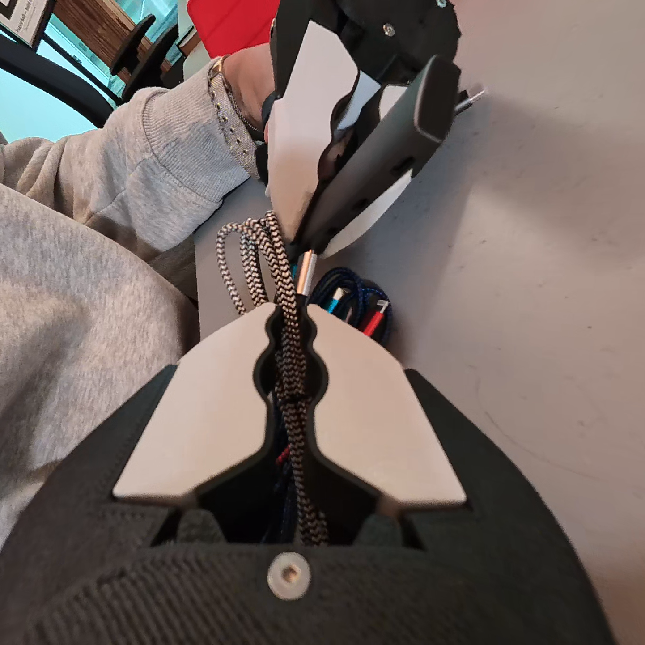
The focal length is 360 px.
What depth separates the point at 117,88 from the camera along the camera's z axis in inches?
143.75

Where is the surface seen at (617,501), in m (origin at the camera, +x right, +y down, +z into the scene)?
(0.088, 0.054, 0.116)

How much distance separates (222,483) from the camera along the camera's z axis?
0.065 metres

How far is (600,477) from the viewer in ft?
0.394

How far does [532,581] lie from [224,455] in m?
0.054

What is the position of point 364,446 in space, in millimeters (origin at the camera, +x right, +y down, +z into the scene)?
(8, 26, 75)

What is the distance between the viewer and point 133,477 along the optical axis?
6.4cm

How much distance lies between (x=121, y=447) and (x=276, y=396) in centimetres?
7.5

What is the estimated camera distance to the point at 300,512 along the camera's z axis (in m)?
0.130

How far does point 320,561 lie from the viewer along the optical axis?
2.04 inches

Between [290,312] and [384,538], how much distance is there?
0.089 m

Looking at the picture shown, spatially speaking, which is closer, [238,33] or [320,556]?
[320,556]

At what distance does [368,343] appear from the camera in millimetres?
107

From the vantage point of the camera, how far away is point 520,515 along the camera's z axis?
2.58 inches

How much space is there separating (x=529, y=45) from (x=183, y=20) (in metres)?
0.763

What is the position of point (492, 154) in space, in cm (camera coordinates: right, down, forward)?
(8.5, -8.5, 19.4)

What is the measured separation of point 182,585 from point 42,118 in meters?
4.933

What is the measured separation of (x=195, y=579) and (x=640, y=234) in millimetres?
178

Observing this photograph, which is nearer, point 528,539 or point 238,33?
point 528,539

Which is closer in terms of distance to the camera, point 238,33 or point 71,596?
point 71,596

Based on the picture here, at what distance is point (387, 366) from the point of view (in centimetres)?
9.8
